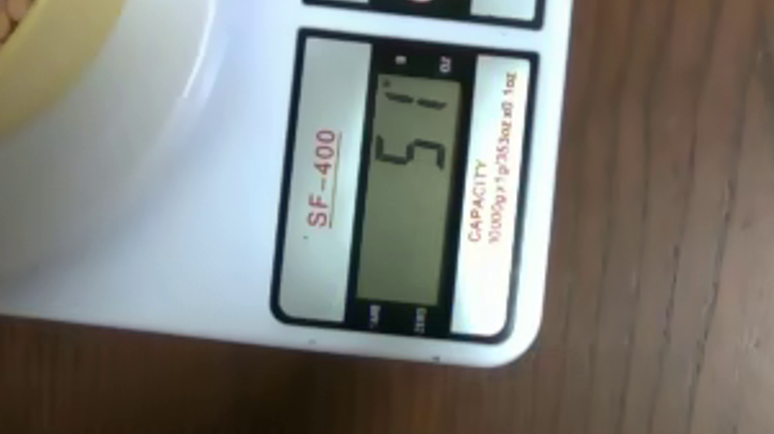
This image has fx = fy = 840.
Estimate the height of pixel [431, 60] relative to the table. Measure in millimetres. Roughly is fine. 16
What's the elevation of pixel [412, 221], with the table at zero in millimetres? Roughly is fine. 16
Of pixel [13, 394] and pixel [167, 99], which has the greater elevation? pixel [167, 99]
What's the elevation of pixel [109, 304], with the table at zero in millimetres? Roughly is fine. 20
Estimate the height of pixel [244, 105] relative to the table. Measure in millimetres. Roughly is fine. 22
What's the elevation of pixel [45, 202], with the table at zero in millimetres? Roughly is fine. 34
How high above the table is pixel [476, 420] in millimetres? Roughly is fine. 0
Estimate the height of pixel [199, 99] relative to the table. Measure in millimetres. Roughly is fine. 24
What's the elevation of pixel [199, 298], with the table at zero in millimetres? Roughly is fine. 21
